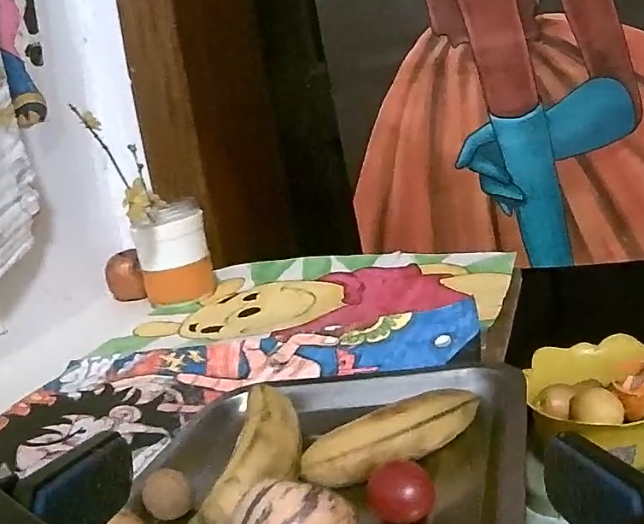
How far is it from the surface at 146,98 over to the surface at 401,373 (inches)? 20.1
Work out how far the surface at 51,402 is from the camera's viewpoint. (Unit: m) 0.478
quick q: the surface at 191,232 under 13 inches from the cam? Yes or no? No
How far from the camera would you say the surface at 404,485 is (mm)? 259
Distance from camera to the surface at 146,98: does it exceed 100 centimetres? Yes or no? No
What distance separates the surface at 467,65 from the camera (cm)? 80.4
